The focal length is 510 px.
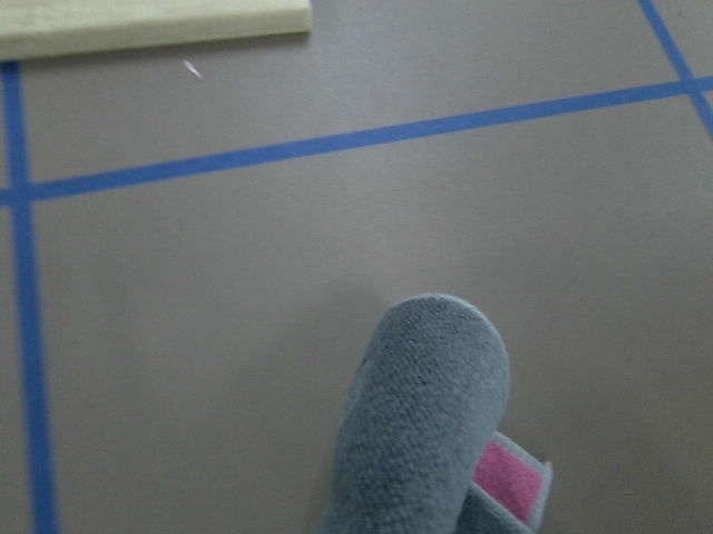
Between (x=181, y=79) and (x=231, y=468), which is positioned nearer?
(x=231, y=468)

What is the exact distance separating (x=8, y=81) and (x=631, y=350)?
1.162ft

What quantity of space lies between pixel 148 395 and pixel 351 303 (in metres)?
0.101

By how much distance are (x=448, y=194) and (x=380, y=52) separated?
0.323ft

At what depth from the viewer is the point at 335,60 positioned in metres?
0.300

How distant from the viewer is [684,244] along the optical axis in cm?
28.2

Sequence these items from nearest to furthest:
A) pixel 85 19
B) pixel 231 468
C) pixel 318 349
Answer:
1. pixel 231 468
2. pixel 318 349
3. pixel 85 19

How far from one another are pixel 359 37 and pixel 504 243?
151mm

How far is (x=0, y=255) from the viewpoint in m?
0.243

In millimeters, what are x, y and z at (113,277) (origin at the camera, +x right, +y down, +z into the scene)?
(-117, 6, 245)

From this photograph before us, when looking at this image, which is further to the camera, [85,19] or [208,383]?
[85,19]

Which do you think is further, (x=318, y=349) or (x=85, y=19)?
(x=85, y=19)

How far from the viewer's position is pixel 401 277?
259 mm

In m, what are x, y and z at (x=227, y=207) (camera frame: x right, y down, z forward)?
(-0.066, -0.030, 0.263)

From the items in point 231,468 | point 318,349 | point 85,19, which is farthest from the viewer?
point 85,19

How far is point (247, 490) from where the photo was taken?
0.220 m

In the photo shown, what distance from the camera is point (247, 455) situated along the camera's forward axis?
0.737 feet

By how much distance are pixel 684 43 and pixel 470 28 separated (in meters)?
0.143

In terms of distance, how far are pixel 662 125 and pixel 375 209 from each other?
0.185 m

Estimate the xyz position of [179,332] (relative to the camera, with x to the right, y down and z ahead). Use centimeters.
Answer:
(-8.3, 3.1, 24.0)

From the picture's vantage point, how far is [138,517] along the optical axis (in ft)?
0.698

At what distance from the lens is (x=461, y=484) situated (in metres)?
0.167

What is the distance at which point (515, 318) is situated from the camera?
25.8 cm
